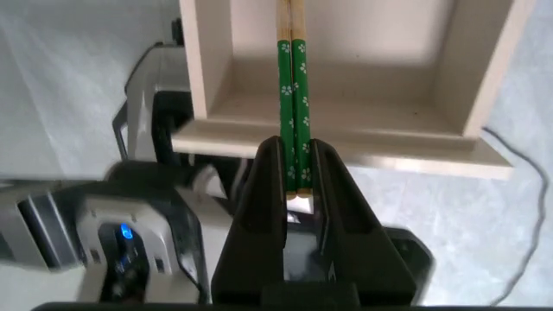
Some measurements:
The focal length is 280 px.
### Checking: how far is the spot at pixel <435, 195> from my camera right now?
88.2 centimetres

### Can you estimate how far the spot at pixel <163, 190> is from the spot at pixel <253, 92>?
21.2 centimetres

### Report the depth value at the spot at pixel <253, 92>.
47.7 centimetres

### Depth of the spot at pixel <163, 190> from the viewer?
39.8 centimetres

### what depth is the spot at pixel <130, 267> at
41.8 centimetres

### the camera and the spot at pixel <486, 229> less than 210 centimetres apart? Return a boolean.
true

